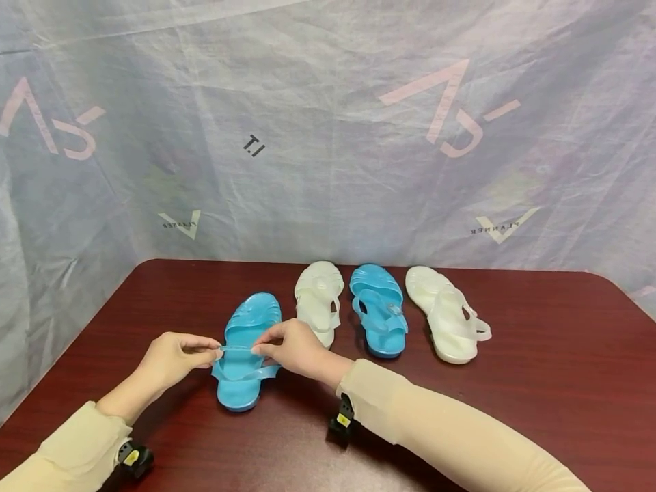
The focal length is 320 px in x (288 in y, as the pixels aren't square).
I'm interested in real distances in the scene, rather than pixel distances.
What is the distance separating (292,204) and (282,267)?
21.8 centimetres

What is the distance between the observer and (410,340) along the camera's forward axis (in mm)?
553

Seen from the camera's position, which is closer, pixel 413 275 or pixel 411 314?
pixel 411 314

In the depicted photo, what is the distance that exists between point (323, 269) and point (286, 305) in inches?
4.47

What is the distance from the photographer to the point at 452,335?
0.53m

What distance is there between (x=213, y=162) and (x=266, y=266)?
30.8 centimetres

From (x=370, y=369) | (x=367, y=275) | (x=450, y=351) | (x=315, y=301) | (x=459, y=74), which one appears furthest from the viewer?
(x=367, y=275)

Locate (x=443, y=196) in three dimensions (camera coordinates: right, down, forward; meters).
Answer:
(0.201, -0.096, 0.592)

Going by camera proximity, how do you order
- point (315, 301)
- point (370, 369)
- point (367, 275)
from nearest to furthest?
point (370, 369)
point (315, 301)
point (367, 275)

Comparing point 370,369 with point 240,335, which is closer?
point 370,369

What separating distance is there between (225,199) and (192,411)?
38.3 centimetres

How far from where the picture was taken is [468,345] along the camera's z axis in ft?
1.71

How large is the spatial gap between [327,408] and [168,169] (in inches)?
19.81

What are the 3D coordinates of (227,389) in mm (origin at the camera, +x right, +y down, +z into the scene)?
(-140, 223, 441)

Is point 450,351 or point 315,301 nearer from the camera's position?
point 450,351

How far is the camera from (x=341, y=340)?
552 millimetres

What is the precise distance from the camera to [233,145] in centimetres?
50.1

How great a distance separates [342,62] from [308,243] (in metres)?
0.36

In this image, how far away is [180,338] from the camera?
16.75 inches

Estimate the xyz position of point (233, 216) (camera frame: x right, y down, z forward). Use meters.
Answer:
(-0.183, -0.063, 0.616)

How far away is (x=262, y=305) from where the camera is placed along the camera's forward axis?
0.58 metres

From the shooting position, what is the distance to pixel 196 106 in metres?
0.46

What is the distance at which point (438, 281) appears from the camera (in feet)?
2.10
